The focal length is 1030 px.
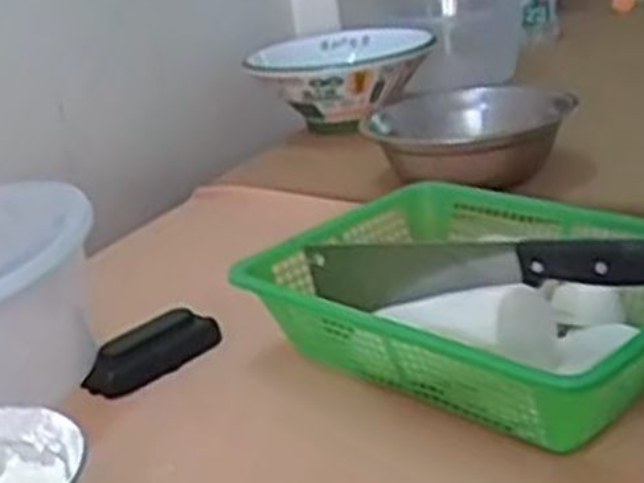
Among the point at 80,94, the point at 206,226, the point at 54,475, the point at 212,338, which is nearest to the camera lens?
the point at 54,475

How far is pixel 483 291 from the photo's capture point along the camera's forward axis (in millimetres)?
639

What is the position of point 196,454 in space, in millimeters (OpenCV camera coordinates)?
(-80, 135, 651)

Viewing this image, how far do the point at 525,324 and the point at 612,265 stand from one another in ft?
0.254

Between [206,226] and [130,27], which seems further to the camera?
[130,27]

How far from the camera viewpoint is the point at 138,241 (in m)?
1.037

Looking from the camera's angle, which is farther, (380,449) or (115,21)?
(115,21)

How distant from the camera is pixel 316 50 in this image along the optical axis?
1.364 meters

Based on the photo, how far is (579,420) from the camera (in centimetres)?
59.2

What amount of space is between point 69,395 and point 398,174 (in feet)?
1.443

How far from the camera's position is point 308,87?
48.12 inches

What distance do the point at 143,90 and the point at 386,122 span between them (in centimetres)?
31.1

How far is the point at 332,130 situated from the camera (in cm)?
128.6

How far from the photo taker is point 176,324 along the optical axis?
795 mm

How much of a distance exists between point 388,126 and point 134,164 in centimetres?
32.5

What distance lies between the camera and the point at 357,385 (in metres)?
0.724

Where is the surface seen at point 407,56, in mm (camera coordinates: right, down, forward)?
(104, -225, 1247)

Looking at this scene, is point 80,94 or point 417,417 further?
point 80,94

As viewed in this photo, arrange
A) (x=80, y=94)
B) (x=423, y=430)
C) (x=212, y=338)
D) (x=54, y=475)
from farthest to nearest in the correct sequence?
1. (x=80, y=94)
2. (x=212, y=338)
3. (x=423, y=430)
4. (x=54, y=475)

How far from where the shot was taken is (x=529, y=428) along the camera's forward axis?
61.0cm

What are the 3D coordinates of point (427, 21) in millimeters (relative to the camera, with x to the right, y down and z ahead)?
(150, -312, 1459)

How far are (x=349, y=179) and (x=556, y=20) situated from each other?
0.717 metres

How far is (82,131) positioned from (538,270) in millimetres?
678
